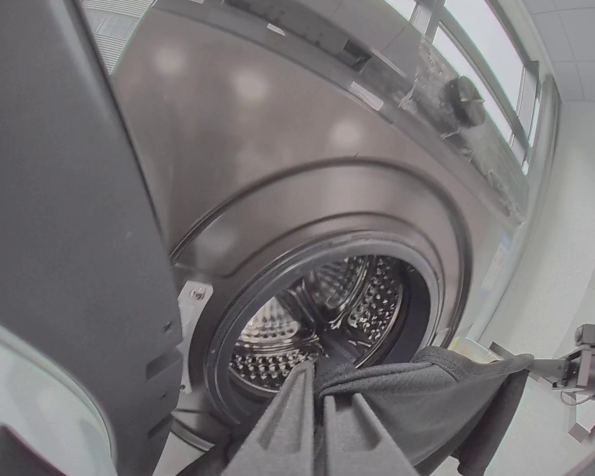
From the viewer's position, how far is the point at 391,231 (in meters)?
0.228

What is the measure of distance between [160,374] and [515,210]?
0.507 meters

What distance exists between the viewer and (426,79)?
0.570 ft

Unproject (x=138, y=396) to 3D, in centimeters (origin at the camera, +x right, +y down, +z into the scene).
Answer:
(-9.3, 9.0, 10.0)

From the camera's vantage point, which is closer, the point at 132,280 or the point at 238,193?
the point at 132,280

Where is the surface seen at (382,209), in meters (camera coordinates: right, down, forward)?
(0.085, -0.029, 0.221)

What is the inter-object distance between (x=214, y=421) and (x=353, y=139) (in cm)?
34.9

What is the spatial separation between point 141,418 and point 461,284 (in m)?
0.417

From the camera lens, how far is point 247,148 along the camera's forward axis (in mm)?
159

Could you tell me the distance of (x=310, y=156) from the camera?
0.578ft

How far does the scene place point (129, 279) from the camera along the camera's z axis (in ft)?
0.265

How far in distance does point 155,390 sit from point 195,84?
20.1 centimetres

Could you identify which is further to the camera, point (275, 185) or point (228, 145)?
point (275, 185)

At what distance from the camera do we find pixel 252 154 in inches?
6.36

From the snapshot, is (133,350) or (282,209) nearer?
(133,350)

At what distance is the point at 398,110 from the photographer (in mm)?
181

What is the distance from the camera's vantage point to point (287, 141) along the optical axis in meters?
0.166
